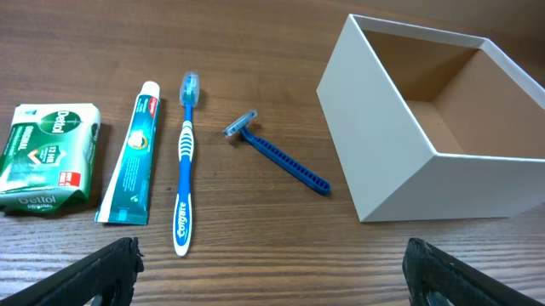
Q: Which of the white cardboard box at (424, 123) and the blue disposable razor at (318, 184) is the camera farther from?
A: the white cardboard box
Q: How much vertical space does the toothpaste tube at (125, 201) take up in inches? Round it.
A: 1in
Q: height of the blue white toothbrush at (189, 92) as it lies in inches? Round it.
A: 1in
